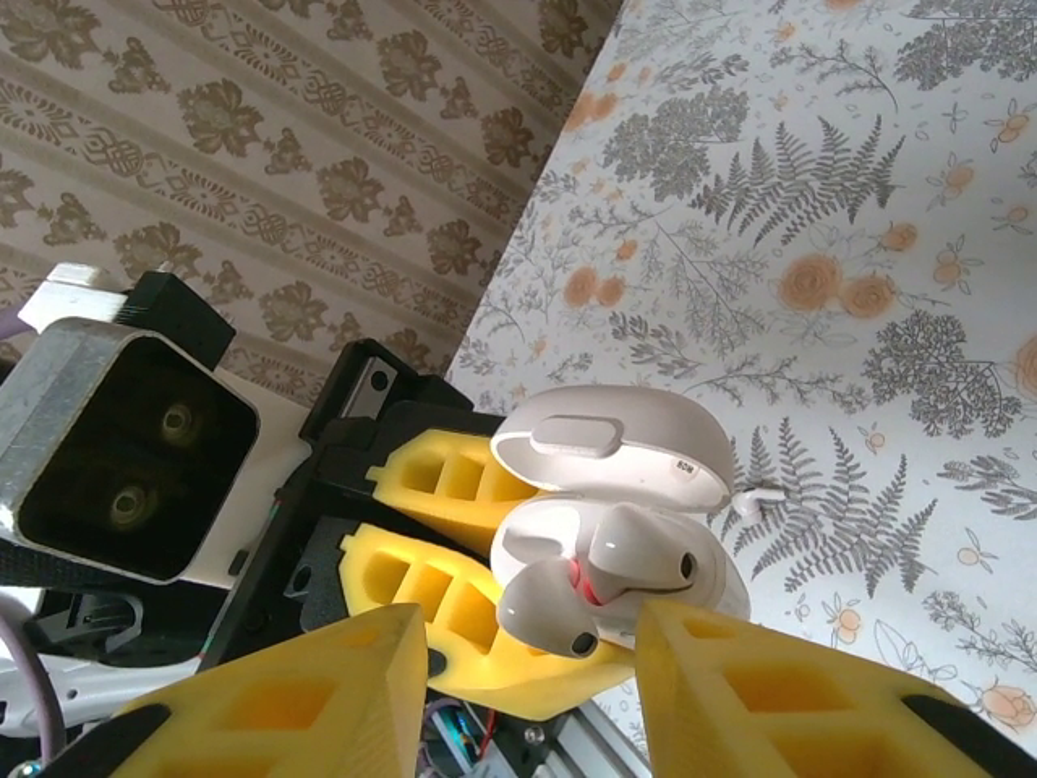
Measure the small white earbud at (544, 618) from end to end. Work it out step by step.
True span ≈ 1.4 cm
Opposite edges: (527, 568), (557, 654)
Apparent span = √((557 − 527)² + (654 − 568)²) = 91 px
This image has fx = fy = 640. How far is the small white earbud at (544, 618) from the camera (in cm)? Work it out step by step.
Depth = focal length × true span / apparent span = 640 × 1.4 / 91 = 9.8 cm
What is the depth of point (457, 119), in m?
0.695
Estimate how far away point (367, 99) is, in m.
0.638
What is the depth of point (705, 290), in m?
0.476
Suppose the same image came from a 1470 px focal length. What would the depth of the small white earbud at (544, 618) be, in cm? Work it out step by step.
Depth = focal length × true span / apparent span = 1470 × 1.4 / 91 = 22.6 cm
